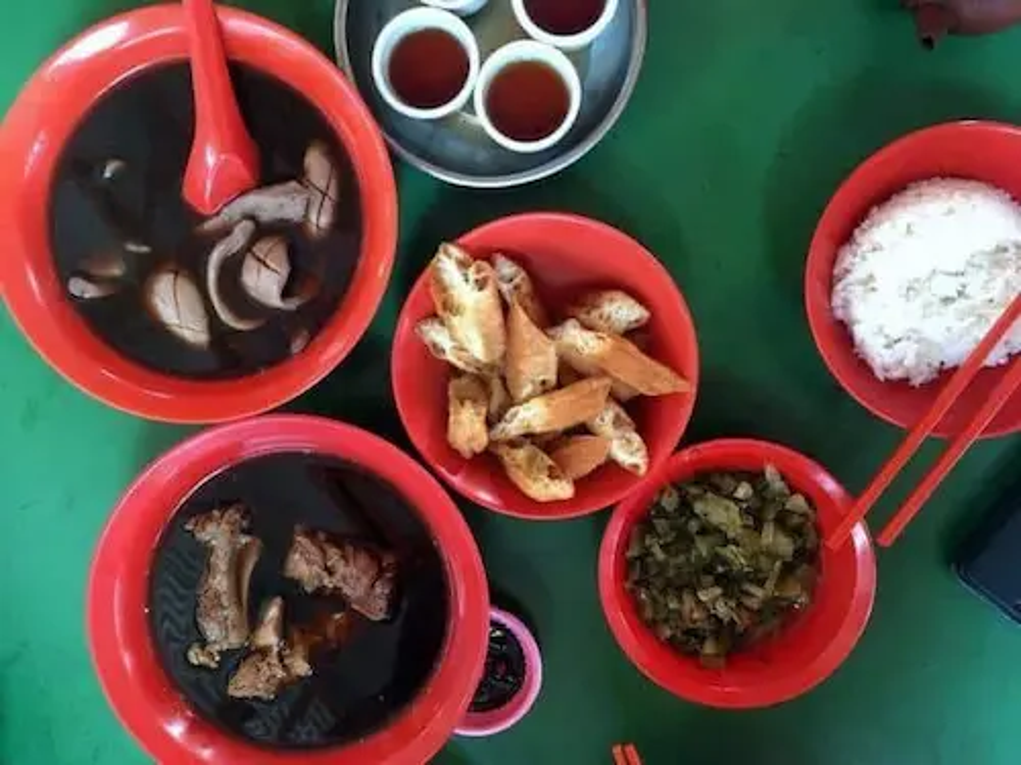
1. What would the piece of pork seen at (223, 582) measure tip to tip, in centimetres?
6.8
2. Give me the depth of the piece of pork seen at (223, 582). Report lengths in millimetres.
925
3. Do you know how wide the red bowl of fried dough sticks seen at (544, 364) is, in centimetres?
12.8
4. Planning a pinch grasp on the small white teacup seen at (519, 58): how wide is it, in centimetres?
4.8
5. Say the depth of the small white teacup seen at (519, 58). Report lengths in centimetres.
93.2
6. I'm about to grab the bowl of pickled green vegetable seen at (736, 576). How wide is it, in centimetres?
11.7
